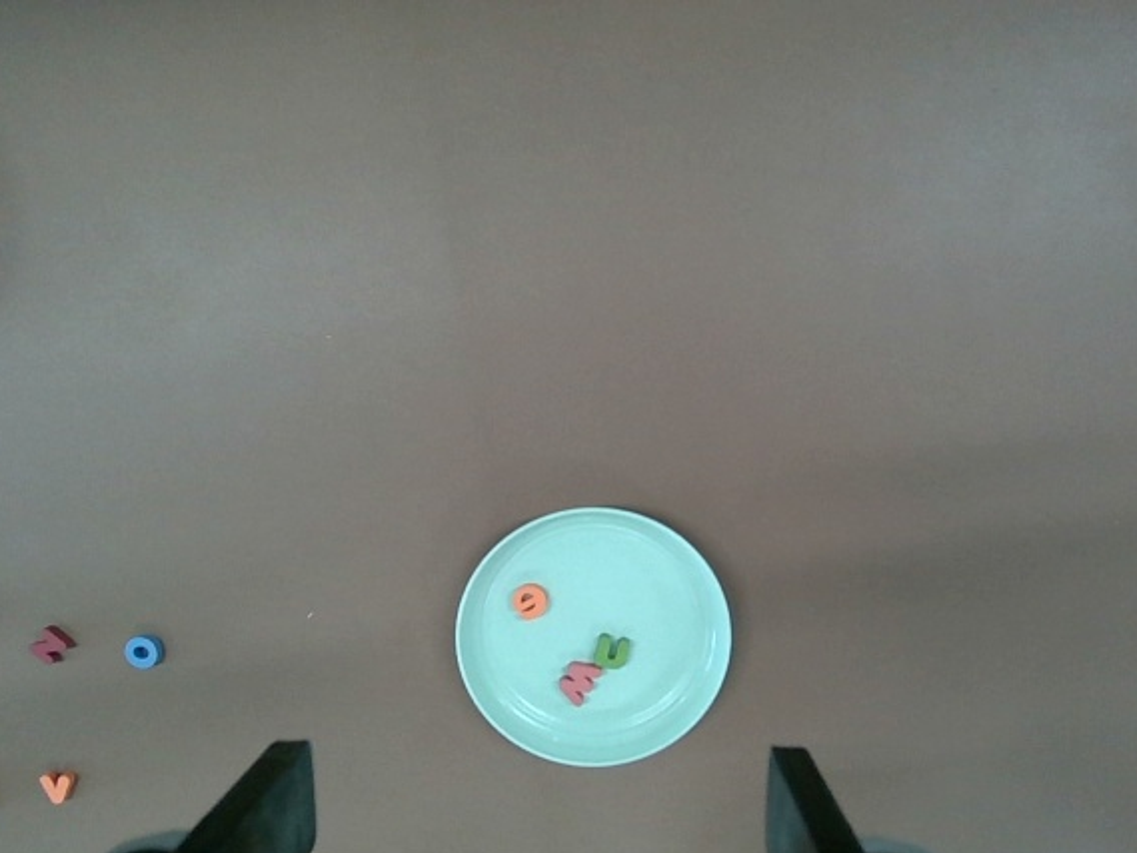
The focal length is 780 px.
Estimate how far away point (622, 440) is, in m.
0.555
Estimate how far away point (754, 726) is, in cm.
59.4
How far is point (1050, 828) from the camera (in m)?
0.607
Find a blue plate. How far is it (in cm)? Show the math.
Pixel: (618, 574)
Edges: (456, 637), (730, 637)
Size in the image = 730 - 456 = 274 px
True size ~ 19.8 cm
Distance from the camera = focal length * true size / size in the image = 780 * 19.8 / 274 = 56.4 cm
